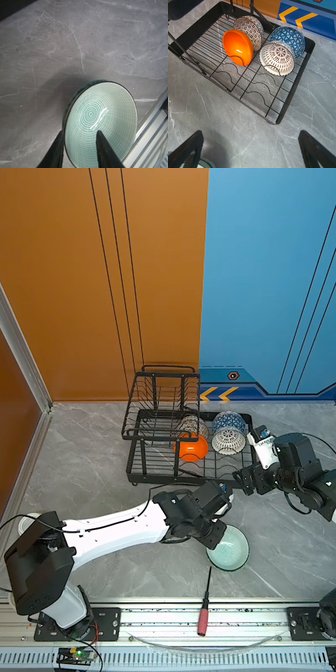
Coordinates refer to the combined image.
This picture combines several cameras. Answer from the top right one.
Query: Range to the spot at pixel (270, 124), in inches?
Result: 11.4 in or so.
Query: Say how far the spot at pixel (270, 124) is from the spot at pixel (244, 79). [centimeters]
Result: roughly 16.1 cm
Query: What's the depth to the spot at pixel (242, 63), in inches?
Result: About 13.3 in.
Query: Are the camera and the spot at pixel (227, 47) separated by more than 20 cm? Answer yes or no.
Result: yes
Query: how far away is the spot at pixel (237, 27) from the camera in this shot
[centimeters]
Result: Somewhere near 29.9 cm.
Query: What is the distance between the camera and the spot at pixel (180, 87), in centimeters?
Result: 33.4 cm from the camera.
